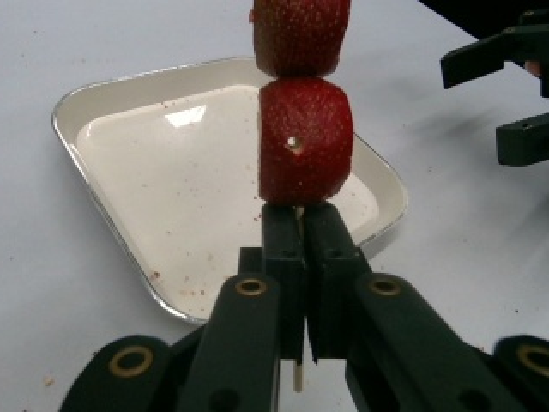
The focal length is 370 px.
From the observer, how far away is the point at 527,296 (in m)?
0.21

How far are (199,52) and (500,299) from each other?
0.824ft

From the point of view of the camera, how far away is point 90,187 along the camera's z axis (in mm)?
153

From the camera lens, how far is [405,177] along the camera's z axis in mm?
248

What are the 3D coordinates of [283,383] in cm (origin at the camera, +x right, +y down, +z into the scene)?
(0.3, 6.9, 14.4)

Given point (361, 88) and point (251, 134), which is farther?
point (361, 88)

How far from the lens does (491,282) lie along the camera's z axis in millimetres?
210

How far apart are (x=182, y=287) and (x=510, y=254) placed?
7.63 inches

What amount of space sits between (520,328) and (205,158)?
18.7 centimetres

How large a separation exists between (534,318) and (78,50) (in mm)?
313

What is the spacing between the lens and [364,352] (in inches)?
2.75

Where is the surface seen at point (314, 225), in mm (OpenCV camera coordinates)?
(9, 5, 88)

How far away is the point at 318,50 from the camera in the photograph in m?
0.09

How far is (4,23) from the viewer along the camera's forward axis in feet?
0.77

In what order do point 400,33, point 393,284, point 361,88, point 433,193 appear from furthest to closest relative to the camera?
point 400,33 → point 361,88 → point 433,193 → point 393,284

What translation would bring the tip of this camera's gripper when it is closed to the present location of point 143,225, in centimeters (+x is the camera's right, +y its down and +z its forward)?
(-6.5, 0.3, 5.5)

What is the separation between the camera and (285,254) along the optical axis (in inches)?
3.06

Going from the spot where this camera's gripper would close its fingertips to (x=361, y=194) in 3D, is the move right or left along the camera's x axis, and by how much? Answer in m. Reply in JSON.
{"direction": "right", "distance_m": 0.045}

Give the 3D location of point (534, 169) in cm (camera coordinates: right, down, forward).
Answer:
(20.3, -2.9, 29.9)

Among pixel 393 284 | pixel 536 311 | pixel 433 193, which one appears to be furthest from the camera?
pixel 433 193

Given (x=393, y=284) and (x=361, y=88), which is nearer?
(x=393, y=284)

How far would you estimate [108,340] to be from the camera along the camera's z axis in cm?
13.6

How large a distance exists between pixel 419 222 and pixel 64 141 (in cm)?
19.5

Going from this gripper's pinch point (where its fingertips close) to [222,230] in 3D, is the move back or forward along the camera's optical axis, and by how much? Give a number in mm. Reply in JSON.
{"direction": "forward", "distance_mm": 64}

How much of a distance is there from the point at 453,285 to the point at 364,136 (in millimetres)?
116

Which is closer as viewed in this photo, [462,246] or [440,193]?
[462,246]

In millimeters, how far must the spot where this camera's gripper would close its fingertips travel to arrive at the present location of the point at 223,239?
69
